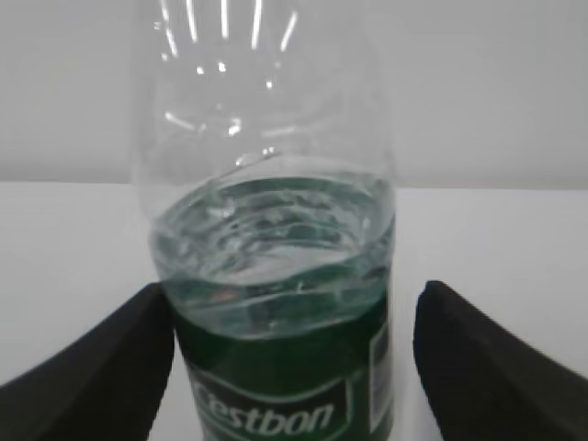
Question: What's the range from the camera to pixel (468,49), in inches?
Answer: about 11.0 inches

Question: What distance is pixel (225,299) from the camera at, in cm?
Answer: about 9.7 centimetres

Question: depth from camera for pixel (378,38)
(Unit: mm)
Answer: about 287 millimetres

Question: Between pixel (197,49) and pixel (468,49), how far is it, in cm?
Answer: about 18.0 centimetres

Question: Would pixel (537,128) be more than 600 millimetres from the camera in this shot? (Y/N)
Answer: N

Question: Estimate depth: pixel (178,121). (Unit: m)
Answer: about 0.354 metres

